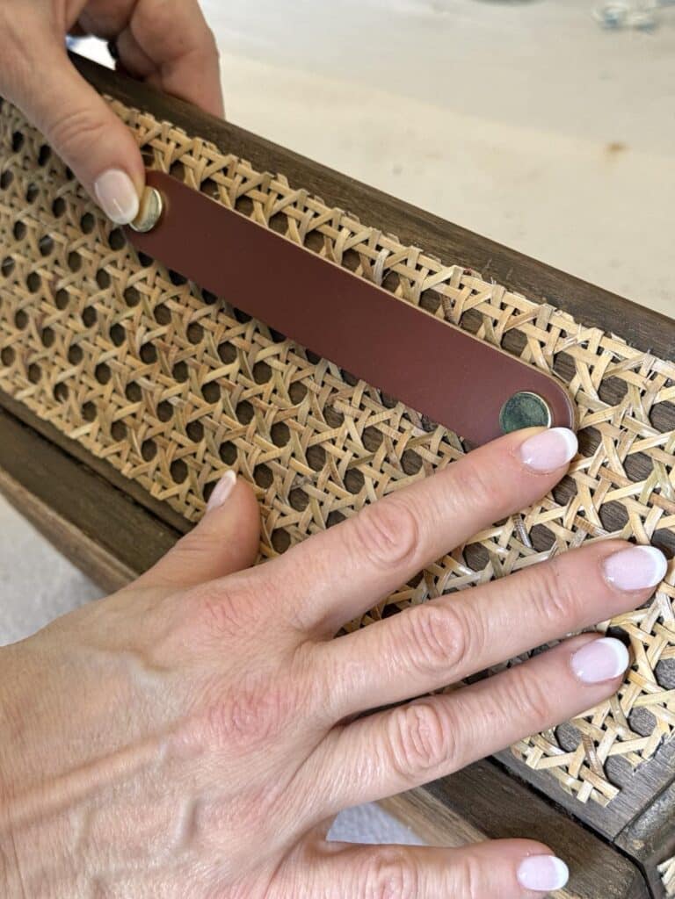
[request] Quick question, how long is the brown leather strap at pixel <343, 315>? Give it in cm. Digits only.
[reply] 11.3
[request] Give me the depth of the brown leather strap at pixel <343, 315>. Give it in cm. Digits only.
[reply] 33.7
